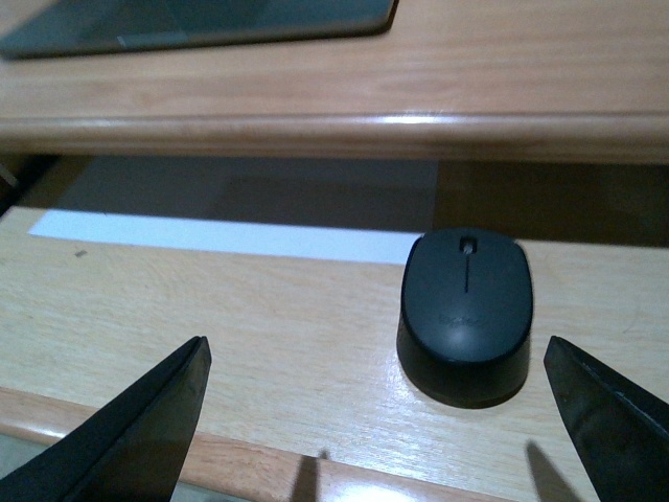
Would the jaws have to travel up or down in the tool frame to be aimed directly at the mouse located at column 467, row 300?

down

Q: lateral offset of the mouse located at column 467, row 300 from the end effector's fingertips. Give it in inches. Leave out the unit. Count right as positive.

1.9

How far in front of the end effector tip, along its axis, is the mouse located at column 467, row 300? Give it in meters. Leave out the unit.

0.071

